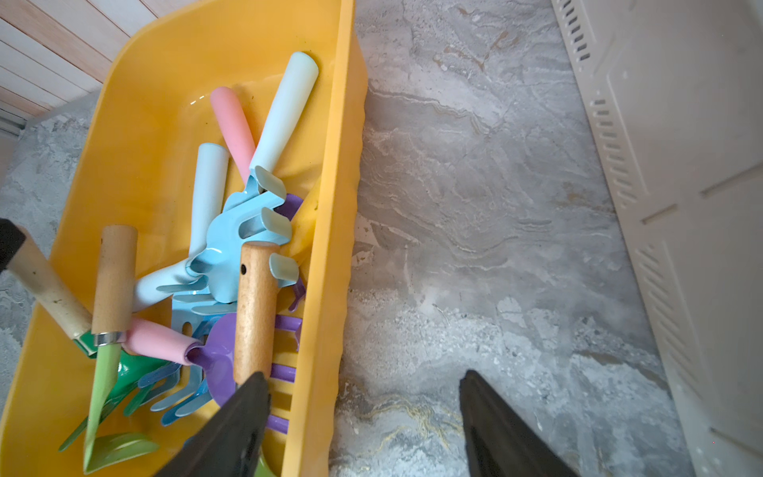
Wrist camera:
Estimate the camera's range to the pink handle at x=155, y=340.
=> 7.3in
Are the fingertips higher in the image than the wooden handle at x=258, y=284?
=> no
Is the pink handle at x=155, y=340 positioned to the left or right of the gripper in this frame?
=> left
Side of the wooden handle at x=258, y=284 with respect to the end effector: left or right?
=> left
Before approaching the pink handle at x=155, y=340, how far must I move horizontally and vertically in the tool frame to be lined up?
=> left 5.8in / down 2.2in
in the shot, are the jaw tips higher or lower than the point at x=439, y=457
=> higher
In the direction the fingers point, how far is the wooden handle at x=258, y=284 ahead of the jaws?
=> 2.5in
